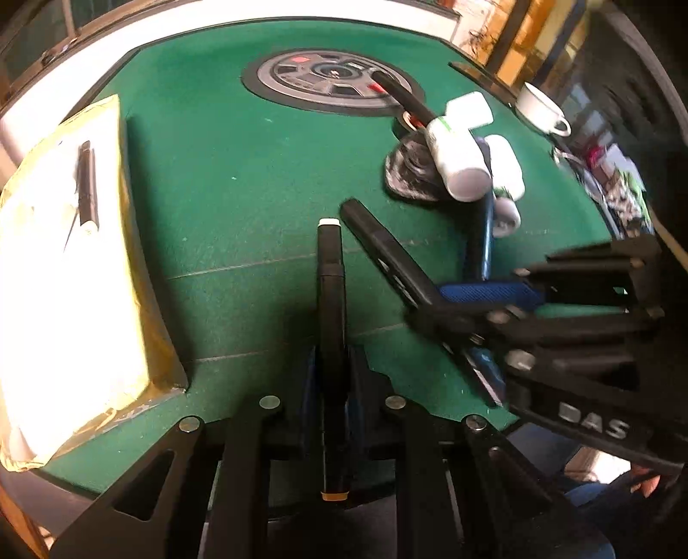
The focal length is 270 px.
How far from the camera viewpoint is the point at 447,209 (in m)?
0.175

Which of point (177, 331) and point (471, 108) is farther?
point (471, 108)

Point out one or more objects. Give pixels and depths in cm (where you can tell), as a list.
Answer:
- pen [87, 185]
- round console [331, 82]: 23.0 cm
- yellow-edged white parcel [60, 275]
- green table [241, 207]: 15.4 cm
- cup [542, 110]

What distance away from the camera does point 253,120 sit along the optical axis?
0.191 m

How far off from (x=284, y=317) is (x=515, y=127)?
409 mm

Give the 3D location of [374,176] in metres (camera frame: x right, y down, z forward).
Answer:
(0.031, -0.076, 0.178)

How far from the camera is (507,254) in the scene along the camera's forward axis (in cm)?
16.7

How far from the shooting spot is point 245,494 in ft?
0.139

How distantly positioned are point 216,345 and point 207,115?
0.208m

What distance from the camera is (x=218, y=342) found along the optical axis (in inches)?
4.78

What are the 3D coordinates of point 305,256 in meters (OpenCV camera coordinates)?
(-0.014, -0.015, 0.146)

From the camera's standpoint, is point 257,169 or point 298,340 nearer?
point 298,340

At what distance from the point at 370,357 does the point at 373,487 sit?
70mm

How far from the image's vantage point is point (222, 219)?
14.9 cm

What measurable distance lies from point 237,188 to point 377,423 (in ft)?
0.513

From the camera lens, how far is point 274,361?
12.2cm

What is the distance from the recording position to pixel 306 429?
70 millimetres

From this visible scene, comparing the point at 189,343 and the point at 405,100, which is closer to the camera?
the point at 189,343
